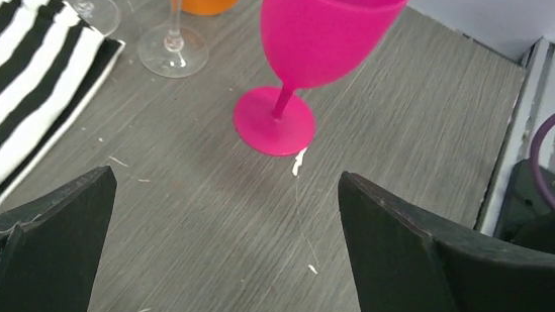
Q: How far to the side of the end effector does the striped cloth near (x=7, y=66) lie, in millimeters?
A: 190 millimeters to the left
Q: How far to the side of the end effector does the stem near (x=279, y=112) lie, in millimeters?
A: 43 millimeters to the right
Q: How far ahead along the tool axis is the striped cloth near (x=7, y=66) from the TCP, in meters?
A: ~0.176 meters
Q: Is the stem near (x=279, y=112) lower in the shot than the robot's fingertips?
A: no
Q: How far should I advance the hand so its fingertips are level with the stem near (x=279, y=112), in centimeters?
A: ~15.3 centimeters
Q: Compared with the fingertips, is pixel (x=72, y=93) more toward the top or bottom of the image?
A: top
